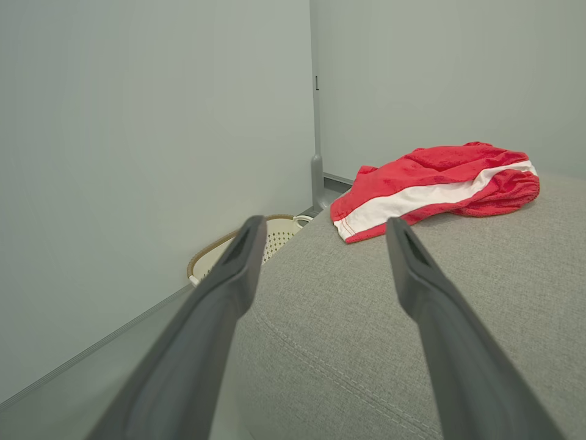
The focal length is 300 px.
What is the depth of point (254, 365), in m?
0.300
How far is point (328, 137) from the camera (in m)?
1.093
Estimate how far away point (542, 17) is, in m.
0.612
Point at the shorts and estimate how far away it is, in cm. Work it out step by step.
Position in the image: (436, 186)
Endpoints: (330, 206), (534, 167)
Size in the image = √((534 - 330)² + (206 - 167)²) = 208 px
Real size ≈ 27.6 cm
Distance from the camera = focal length · real size / size in the image = 300 · 27.6 / 208 = 39.8 cm
